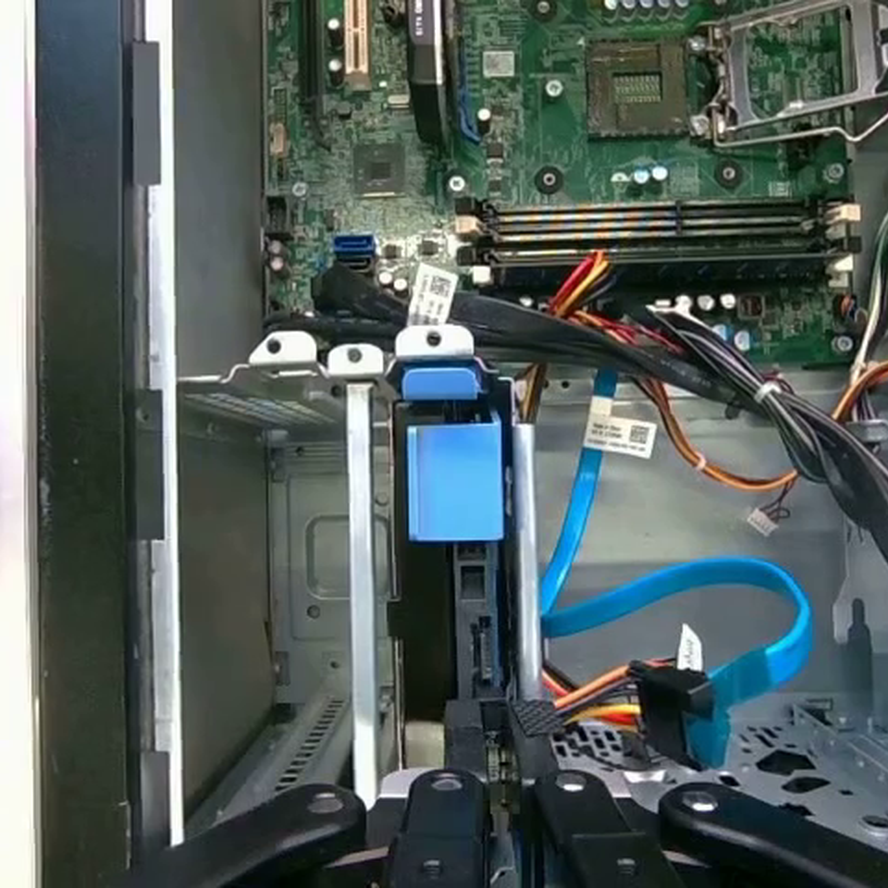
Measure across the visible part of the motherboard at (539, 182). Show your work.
Real span ≈ 24.5 cm
Opposite edges: (267, 182), (850, 182)
Span in pixels = 850 − 267 = 583 px
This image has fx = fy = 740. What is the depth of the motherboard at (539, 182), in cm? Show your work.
Depth = focal length × real span / span in pixels = 740 × 24.5 / 583 = 31.1 cm
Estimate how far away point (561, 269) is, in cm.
29.3
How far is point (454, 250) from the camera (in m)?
0.308
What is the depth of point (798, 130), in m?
0.297
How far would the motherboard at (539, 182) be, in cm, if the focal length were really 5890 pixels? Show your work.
Depth = focal length × real span / span in pixels = 5890 × 24.5 / 583 = 247.5 cm
